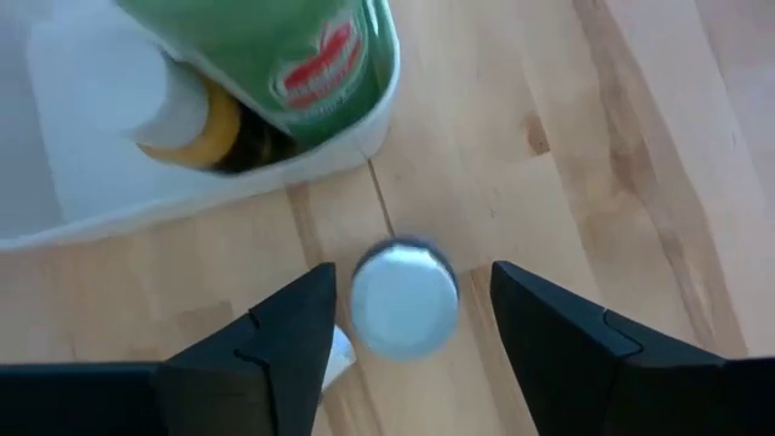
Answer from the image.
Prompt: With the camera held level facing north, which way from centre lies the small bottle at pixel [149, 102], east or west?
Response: west

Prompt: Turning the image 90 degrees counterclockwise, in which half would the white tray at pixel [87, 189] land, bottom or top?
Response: bottom

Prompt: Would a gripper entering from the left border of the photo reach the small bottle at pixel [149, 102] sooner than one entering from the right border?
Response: yes

